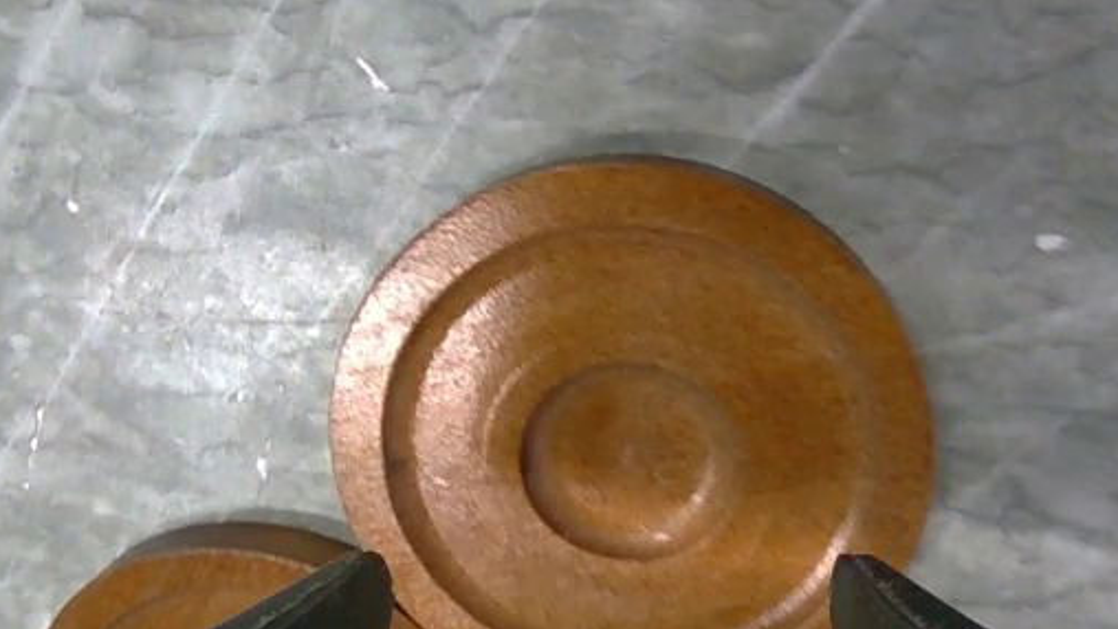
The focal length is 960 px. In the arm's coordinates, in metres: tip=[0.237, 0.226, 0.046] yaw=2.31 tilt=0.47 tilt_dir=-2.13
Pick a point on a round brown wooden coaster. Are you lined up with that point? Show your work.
Round brown wooden coaster: pixel (630, 412)
Spot straight below the gripper: (638, 480)
Error right in the picture ≈ -0.001 m
Error up in the picture ≈ 0.013 m
Picture right, in the arm's axes = (cos(yaw), sin(yaw)) = (cos(2.31), sin(2.31)) = (-0.674, 0.739)
Picture up, in the arm's axes = (-sin(yaw), cos(yaw)) = (-0.739, -0.674)
Move = error right × picture right + error up × picture up = -0.001 × (-0.674, 0.739) + 0.013 × (-0.739, -0.674) = (-0.009, -0.010) m
New position = tip + move = (0.237, 0.226) + (-0.009, -0.010) = (0.228, 0.216) m
Length of the move = √((-0.009)² + (-0.010)²) = 0.013 m
Lined up (within 0.02 m)? 0.013 < 0.02, so yes
